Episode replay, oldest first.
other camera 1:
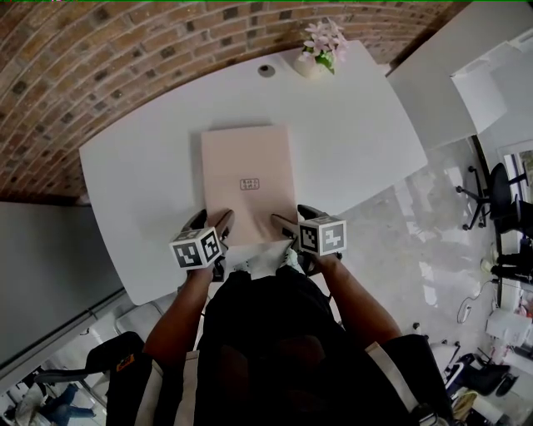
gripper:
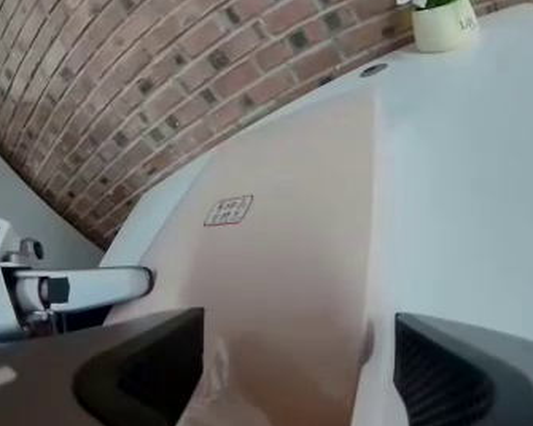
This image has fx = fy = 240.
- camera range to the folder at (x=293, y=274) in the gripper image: 4.2 in
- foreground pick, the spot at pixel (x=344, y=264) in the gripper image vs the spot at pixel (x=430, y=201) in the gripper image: The spot at pixel (x=344, y=264) in the gripper image
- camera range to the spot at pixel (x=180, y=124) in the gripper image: 23.1 in
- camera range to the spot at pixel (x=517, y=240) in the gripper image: 4.0 in
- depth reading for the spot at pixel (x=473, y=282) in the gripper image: 4.3 in
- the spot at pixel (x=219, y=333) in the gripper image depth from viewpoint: 4.3 in
